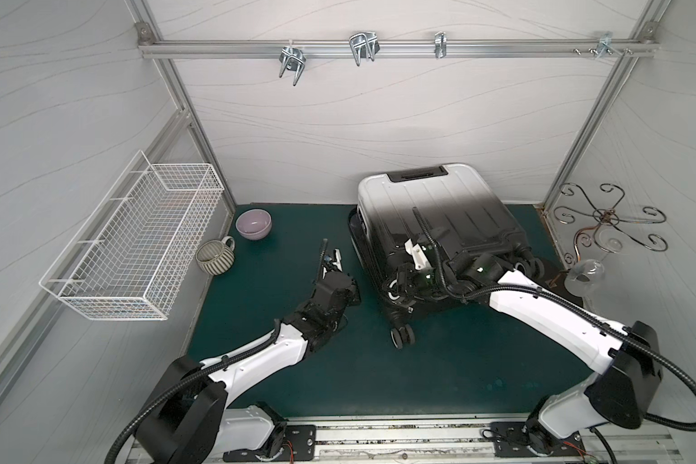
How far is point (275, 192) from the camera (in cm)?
121.6
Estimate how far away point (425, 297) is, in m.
0.70
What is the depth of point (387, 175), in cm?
102.0
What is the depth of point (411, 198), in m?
0.93
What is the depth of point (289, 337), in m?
0.57
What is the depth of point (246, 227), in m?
1.11
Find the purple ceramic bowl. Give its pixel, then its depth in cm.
(252, 224), 114.0 cm
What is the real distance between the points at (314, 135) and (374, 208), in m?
0.34
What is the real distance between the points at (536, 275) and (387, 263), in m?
0.38
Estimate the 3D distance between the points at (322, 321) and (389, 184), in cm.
48.9
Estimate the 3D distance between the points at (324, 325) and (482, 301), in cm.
30.5
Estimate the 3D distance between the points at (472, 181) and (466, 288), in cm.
54.1
